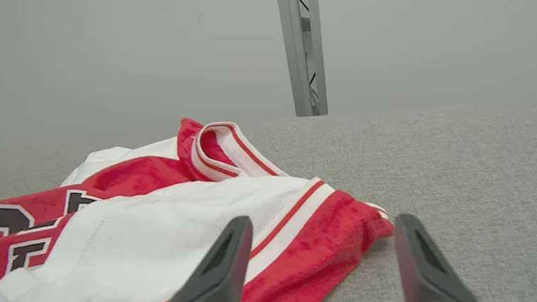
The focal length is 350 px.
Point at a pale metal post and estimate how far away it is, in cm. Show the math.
Pixel: (297, 16)
Edge pixels: (279, 13), (318, 8)
Span in pixels = √((318 − 279)² + (13 − 8)²) = 39 px
Real span ≈ 6.6 cm
Distance from the camera = focal length × real span ÷ span in pixels = 350 × 6.6 ÷ 39 = 59.2 cm
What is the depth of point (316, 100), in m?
0.700
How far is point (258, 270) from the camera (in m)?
0.185
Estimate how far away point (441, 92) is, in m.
0.659
